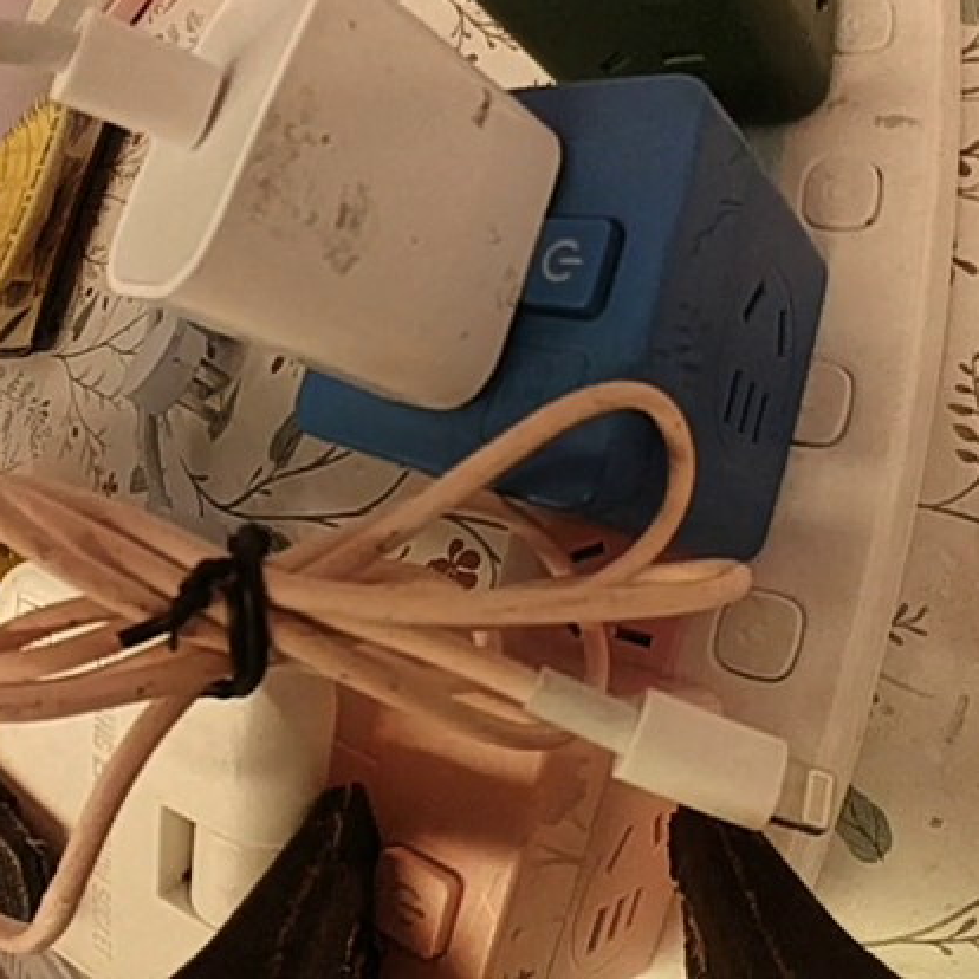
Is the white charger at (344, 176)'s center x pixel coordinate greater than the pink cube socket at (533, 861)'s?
no

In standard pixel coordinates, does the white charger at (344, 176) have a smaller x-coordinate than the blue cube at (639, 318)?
yes

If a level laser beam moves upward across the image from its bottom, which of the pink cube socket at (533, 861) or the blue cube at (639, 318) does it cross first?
the pink cube socket

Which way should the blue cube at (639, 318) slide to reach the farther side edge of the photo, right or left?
left

